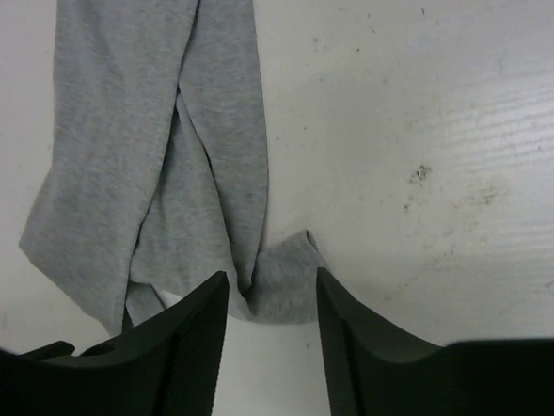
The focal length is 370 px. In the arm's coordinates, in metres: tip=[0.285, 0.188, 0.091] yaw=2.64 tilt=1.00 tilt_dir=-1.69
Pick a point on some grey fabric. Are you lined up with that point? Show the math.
Grey fabric: pixel (151, 198)
Spot straight below the gripper: (337, 265)
Error right in the image ≈ -0.139 m
Error up in the image ≈ 0.047 m
Image right, in the arm's axes = (cos(yaw), sin(yaw)) = (cos(2.64), sin(2.64)) = (-0.877, 0.481)
Image up, in the arm's axes = (-sin(yaw), cos(yaw)) = (-0.481, -0.877)
Move = error right · image right + error up · image up = -0.139 · (-0.877, 0.481) + 0.047 · (-0.481, -0.877) = (0.099, -0.108) m
Goal = tip + move = (0.285, 0.188) + (0.099, -0.108) = (0.384, 0.080) m
Distance to move = √(0.099² + (-0.108)²) = 0.147 m
Lined up (within 0.02 m)? 0.147 ≥ 0.02, so no
